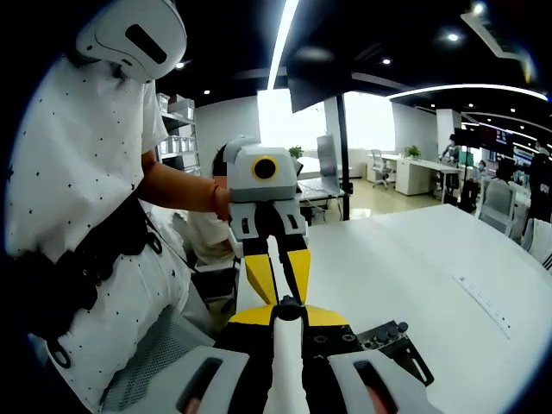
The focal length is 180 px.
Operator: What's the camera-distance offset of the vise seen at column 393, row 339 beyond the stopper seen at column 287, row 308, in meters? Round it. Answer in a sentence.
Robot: Subtracting the depth of the stopper seen at column 287, row 308 from that of the vise seen at column 393, row 339 gives 0.10 m.
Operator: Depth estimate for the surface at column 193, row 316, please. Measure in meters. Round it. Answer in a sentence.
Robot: The z-distance from the camera to the surface at column 193, row 316 is 0.27 m.
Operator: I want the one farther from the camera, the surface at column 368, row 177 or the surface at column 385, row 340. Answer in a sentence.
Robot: Of the surface at column 368, row 177 and the surface at column 385, row 340, the more distant from the viewpoint is the surface at column 368, row 177.
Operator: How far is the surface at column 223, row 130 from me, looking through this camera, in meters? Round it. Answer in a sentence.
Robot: From where the picture was taken, the surface at column 223, row 130 is about 3.81 m away.
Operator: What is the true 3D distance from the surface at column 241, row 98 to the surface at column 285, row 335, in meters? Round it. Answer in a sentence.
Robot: A straight line from the surface at column 241, row 98 to the surface at column 285, row 335 would be 4.58 m long.
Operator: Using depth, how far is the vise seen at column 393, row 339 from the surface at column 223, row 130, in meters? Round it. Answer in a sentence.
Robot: The distance separating the vise seen at column 393, row 339 and the surface at column 223, row 130 is roughly 4.57 m.
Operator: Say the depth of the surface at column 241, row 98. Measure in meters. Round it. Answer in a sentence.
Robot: The camera is separated from the surface at column 241, row 98 by 3.55 m.
